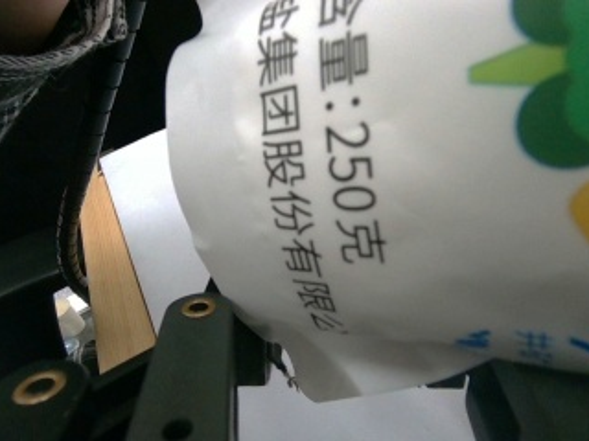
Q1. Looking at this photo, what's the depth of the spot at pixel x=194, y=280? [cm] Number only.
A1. 23.7

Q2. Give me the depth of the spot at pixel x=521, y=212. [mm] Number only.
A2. 45

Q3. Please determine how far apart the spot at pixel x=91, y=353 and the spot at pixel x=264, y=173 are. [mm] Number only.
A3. 346

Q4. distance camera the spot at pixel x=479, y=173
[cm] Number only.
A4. 4.6

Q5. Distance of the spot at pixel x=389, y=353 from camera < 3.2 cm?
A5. no

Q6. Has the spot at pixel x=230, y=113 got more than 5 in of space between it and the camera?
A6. no

